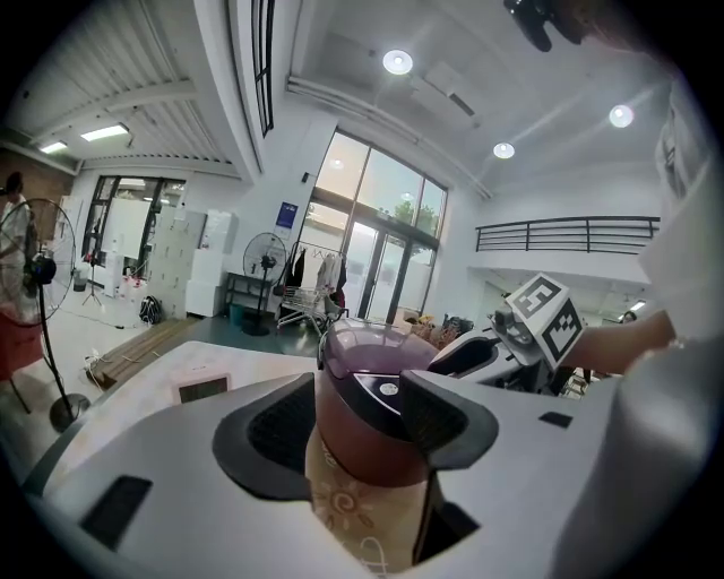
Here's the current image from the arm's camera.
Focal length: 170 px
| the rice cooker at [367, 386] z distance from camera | 0.6 feet |
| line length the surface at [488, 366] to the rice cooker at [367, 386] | 0.5 feet |
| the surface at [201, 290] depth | 6.9 feet |
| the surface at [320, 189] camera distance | 10.4 feet |
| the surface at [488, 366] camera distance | 0.5 feet |
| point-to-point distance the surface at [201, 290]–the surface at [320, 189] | 9.4 feet |
